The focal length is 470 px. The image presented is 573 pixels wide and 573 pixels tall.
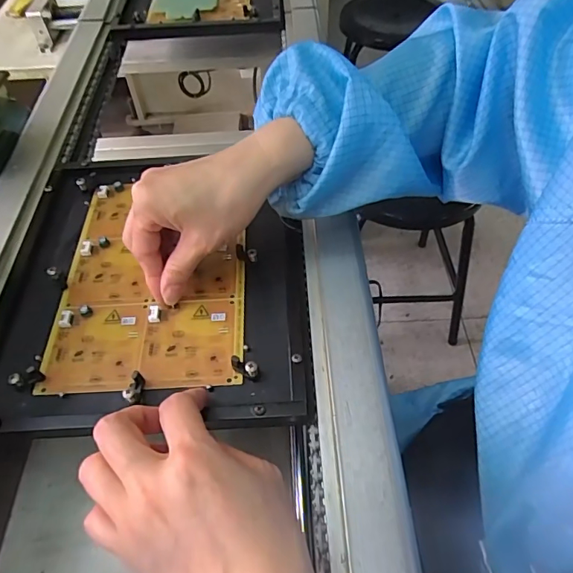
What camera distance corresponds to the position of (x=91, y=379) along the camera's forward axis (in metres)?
0.33

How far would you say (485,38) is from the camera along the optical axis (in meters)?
0.31

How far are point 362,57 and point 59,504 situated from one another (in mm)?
1263

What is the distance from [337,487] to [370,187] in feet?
0.66

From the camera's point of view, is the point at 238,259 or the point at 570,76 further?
the point at 238,259

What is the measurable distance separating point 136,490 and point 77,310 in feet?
0.60

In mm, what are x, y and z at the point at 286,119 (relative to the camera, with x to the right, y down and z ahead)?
(0, -113, 314)

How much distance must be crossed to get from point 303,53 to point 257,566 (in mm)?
303

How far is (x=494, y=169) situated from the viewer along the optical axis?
353 millimetres

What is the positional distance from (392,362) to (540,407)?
2.899 feet

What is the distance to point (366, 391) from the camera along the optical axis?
30.3 cm

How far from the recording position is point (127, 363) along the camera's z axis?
33.0 centimetres

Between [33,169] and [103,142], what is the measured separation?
536 mm

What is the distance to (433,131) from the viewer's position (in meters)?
0.34

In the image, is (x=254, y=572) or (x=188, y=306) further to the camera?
(x=188, y=306)

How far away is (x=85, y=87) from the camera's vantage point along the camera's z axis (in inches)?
22.45

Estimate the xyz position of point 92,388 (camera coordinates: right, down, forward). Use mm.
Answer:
(-134, 70, 322)

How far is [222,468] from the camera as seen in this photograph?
0.717 feet

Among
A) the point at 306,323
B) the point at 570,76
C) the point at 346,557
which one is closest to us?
the point at 346,557

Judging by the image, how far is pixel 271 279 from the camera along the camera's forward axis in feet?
1.24

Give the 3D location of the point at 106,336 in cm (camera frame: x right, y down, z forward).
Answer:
(-13.3, 3.7, 34.5)

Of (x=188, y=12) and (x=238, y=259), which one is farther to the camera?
(x=188, y=12)

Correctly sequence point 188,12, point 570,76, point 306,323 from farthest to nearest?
point 188,12 > point 306,323 > point 570,76
